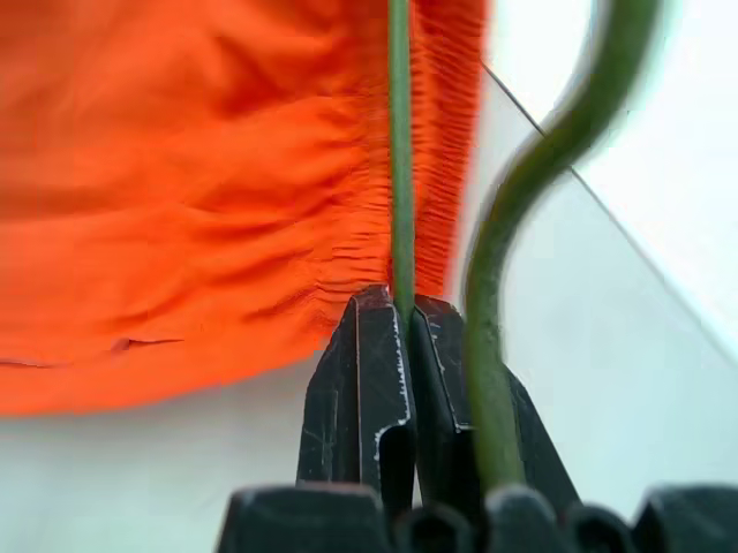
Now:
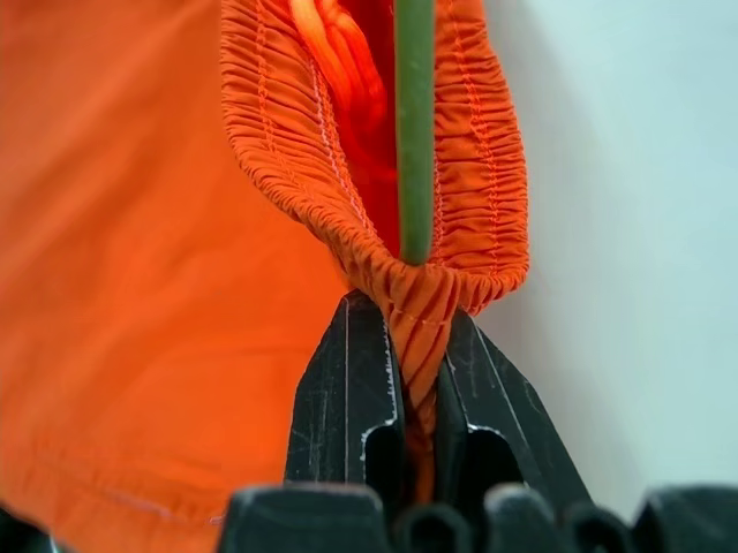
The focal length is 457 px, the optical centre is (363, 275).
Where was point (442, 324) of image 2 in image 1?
moved
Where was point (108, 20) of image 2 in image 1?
out of view
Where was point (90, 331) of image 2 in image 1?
out of view
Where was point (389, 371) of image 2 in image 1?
on the gripper
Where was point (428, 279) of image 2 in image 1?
moved
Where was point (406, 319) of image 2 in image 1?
moved
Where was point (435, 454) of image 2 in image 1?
on the gripper
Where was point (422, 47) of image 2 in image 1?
moved
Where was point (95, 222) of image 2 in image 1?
out of view
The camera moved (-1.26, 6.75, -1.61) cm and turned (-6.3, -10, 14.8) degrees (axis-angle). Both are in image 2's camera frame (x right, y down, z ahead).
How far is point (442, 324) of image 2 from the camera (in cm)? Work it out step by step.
In image 1: it moved, so can't triangulate
Depth ≈ 6.9 cm
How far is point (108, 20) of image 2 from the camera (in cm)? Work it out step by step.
In image 1: out of view, so can't triangulate
Depth ≈ 19.9 cm
